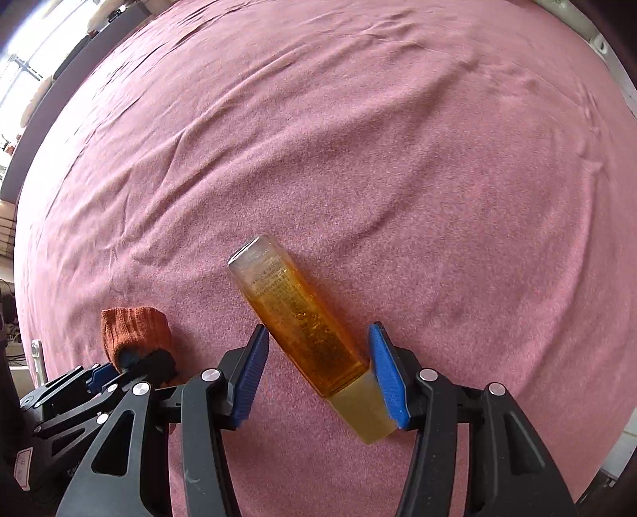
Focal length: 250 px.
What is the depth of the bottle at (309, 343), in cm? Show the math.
Actual size ≈ 2.8 cm
Edges: (290, 359), (338, 321)
Apparent size = √((338 - 290)² + (359 - 321)²) = 61 px
Depth = focal length · actual size / apparent size = 250 · 2.8 / 61 = 11.5 cm
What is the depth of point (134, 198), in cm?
17.4
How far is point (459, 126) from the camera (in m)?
0.132
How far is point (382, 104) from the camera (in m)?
0.144
